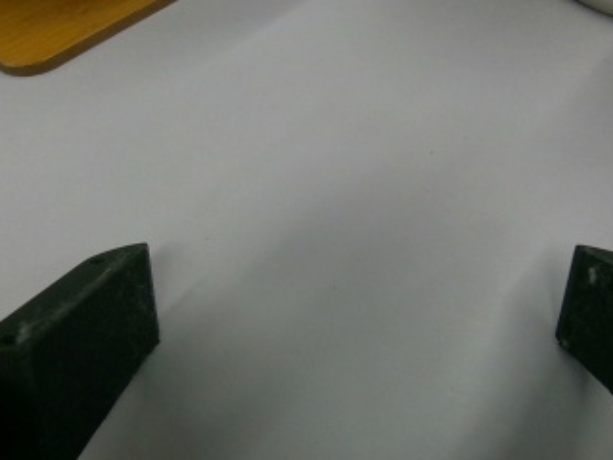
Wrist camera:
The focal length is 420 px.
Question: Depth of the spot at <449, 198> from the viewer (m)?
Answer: It's about 0.113 meters away.

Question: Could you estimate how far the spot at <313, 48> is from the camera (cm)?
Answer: I'd say 14.1 centimeters.

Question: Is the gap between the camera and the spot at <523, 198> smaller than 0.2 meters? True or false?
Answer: true

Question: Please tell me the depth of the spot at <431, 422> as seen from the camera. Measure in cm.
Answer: It's about 8.8 centimeters away.

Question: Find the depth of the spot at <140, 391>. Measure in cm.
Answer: Estimated at 9.3 centimeters.

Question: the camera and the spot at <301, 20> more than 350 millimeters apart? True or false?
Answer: false

